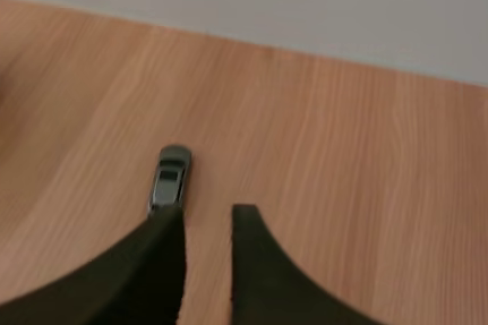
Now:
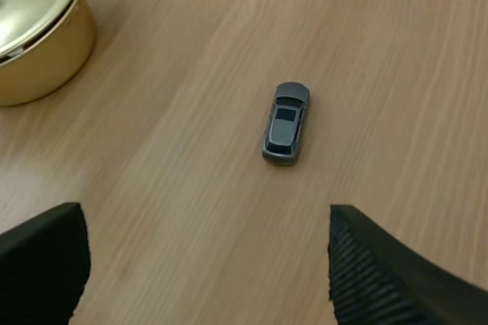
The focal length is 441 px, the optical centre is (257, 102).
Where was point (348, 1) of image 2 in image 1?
[225, 68]
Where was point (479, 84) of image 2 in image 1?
[339, 136]
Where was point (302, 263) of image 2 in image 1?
[188, 317]
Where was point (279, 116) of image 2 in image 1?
[162, 177]
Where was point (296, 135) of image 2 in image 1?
[178, 194]
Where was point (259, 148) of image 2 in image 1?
[144, 210]
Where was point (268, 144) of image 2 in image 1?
[153, 205]
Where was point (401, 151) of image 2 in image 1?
[275, 200]
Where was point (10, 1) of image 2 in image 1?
out of view
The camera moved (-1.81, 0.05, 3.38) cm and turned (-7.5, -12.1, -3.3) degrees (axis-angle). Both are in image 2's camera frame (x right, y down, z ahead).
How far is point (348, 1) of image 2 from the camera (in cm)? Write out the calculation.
In image 1: (225, 68)
Lens distortion: small
Corrected for the turn = (225, 68) rotated by (7.5, 12.1, 3.3) degrees = (323, 9)
Shift in x = 323 - 348 = -25 px
Pixels from centre = 323 - 257 = 66 px
Depth = (focal length * move right - pixels from centre * move ahead) / shift = (441 * (-1.81) - 66 * 3.38) / (-25) = (-798.21 - 223.08) / (-25) = -1021.29 / (-25) = 40.9 cm
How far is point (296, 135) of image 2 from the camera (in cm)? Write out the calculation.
In image 1: (178, 194)
Lens distortion: small
Corrected for the turn = (178, 194) rotated by (7.5, 12.1, 3.3) degrees = (269, 132)
Shift in x = 269 - 296 = -27 px
Pixels from centre = 269 - 257 = 12 px
Depth = (focal length * move right - pixels from centre * move ahead) / shift = (441 * (-1.81) - 12 * 3.38) / (-27) = (-798.21 - 40.56) / (-27) = -838.77 / (-27) = 31.1 cm
